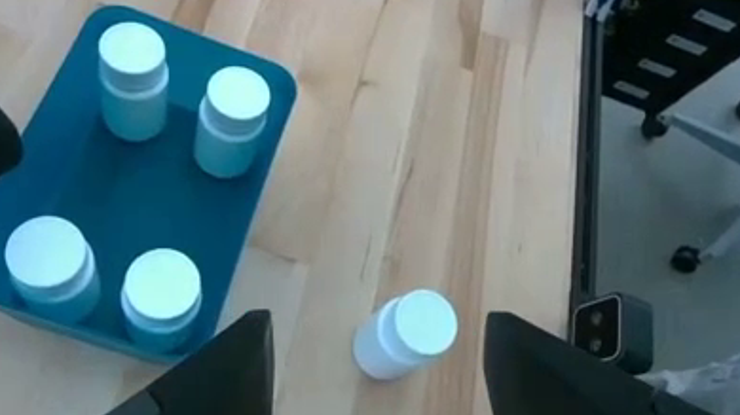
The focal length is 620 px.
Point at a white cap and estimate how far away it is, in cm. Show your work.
Position in the image: (133, 44)
Opposite edges: (132, 23), (132, 91)
Apparent span = 91 − 23 = 68 px
Actual span ≈ 3.9 cm
Depth = focal length × actual span / apparent span = 620 × 3.9 / 68 = 35.6 cm
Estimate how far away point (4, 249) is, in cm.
29.8
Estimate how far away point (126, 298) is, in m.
0.293
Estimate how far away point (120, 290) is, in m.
0.354
